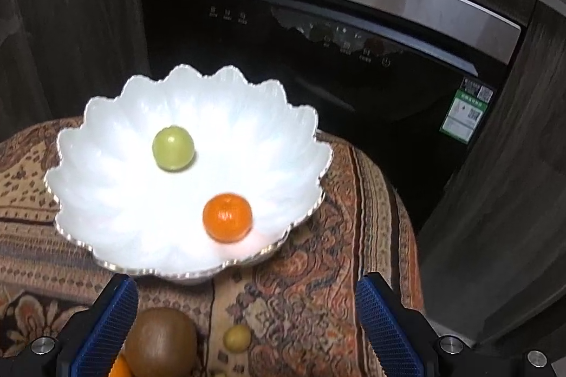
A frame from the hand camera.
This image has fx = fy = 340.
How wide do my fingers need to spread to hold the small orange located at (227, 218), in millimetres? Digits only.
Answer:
46
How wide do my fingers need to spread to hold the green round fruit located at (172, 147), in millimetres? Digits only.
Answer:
48
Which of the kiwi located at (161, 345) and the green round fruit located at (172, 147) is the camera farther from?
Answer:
green round fruit
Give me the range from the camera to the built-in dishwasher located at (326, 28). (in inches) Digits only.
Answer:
16
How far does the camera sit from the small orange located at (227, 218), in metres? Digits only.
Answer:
0.30
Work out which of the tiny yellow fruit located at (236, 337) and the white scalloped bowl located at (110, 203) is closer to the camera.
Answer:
tiny yellow fruit
